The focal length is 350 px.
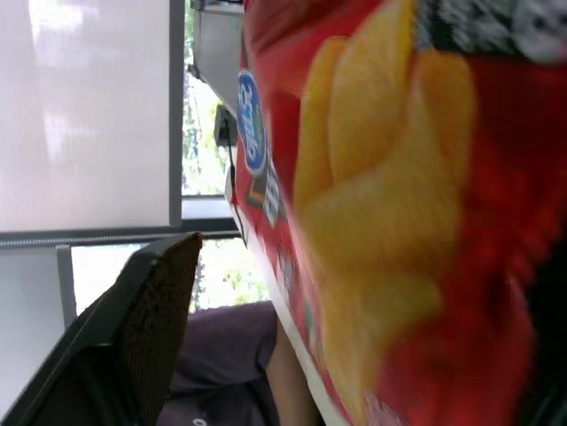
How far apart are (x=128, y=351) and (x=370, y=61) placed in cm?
7.4

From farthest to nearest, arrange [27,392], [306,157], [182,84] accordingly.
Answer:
[182,84] > [306,157] > [27,392]

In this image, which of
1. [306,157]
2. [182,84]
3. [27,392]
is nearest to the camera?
[27,392]

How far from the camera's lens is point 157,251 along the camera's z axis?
0.256ft

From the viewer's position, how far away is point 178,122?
824 millimetres

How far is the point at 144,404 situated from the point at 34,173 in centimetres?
92.8

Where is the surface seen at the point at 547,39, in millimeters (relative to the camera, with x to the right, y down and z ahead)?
(49, -32, 64)

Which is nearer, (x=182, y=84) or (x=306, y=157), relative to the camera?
(x=306, y=157)

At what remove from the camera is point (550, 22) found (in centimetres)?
6.3

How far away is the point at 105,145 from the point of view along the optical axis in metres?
0.816

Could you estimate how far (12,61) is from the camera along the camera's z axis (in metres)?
0.696

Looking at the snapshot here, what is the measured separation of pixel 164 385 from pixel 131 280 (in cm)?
2.7

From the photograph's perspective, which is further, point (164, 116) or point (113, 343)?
point (164, 116)

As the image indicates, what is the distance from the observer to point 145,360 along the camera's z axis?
0.069 m

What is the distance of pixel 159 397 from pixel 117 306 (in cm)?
2.6

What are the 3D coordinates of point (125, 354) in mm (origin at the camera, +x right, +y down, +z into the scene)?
(-28, 25, 62)

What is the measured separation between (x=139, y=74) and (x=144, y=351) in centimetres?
83.2

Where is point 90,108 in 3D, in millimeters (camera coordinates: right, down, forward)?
(-432, -237, 775)

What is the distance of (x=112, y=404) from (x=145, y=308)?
0.018 meters

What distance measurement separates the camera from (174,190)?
2.911 ft

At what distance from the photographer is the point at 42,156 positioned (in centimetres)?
79.2

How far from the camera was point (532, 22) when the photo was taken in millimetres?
65
